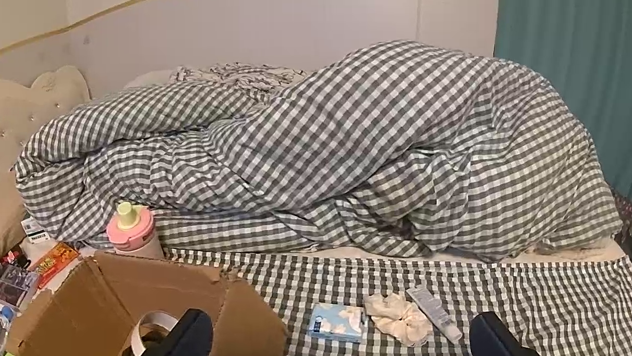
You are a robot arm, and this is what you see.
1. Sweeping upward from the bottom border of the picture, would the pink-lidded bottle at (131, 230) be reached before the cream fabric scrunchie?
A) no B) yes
A)
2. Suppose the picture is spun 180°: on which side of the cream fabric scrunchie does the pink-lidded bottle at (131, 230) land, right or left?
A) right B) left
A)
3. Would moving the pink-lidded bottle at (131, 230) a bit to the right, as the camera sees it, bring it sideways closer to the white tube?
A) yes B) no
A)
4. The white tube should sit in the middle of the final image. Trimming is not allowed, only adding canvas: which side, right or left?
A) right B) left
A)
